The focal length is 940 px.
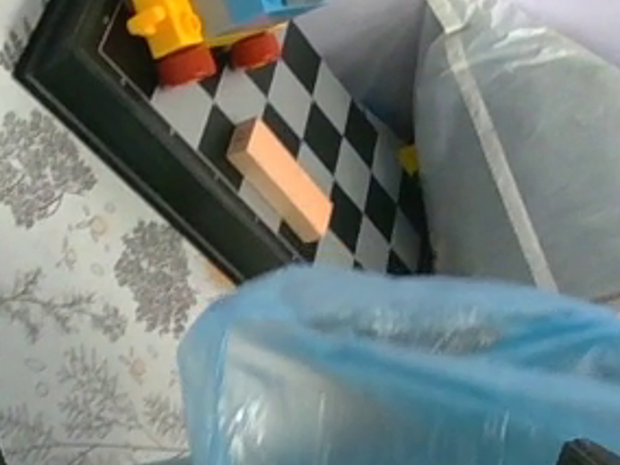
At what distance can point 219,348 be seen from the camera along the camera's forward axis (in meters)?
0.186

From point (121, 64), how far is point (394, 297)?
27.8cm

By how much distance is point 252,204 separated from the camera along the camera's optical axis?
50.7 cm

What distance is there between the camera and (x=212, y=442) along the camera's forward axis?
0.183 meters

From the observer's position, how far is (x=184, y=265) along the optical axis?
508 mm

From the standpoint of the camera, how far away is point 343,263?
571 mm

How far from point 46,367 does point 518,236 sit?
30.1 centimetres

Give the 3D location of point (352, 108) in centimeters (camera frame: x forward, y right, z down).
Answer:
(62.7, 2.8, -8.0)

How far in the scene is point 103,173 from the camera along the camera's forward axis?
1.553 ft

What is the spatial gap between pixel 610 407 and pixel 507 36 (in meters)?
0.457

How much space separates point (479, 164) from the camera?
0.597m

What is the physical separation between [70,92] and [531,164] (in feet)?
0.932

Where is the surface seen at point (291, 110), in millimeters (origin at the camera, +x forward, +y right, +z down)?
(562, -11, -70)

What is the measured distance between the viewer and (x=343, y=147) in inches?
23.73

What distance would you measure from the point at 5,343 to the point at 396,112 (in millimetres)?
375

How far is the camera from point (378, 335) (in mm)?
198

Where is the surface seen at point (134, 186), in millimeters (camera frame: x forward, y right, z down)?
(488, -91, -23)

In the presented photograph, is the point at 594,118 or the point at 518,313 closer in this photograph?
the point at 518,313

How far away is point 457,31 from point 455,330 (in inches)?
17.03
